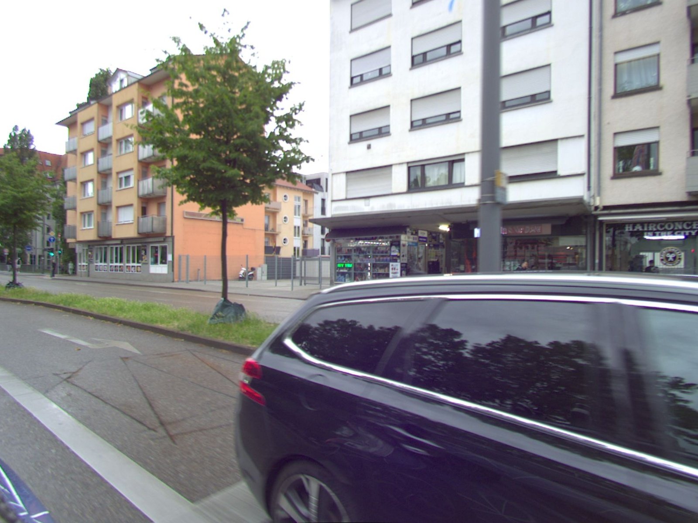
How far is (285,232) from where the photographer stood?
5671 cm

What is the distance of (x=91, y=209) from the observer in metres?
41.1

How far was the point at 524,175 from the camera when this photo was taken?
17713 mm

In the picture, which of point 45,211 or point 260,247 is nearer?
point 45,211

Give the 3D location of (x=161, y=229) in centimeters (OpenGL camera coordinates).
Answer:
(-1494, 244, -3463)

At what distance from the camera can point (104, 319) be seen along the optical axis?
11602mm

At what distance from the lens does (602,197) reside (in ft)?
52.2

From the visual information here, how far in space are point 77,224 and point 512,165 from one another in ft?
137

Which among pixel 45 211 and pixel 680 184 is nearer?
pixel 680 184

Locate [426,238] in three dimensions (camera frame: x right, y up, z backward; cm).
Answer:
(421, 123, -2360)

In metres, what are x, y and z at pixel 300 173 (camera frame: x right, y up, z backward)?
(-1.06, 1.86, -9.42)

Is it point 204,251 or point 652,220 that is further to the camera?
point 204,251

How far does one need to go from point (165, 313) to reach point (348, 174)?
14228 mm

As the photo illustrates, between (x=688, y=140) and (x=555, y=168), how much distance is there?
4110 mm

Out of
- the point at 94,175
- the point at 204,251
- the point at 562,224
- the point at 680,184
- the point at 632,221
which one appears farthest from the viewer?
the point at 94,175

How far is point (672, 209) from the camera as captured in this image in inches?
571

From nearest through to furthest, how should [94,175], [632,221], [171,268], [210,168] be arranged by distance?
1. [210,168]
2. [632,221]
3. [171,268]
4. [94,175]

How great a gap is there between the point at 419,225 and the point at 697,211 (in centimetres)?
1123

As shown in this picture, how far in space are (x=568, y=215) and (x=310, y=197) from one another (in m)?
47.5

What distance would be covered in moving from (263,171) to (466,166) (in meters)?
12.1

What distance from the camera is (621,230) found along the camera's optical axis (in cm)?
1563

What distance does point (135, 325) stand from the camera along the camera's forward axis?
10.2 metres

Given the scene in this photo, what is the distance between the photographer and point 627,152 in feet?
64.4
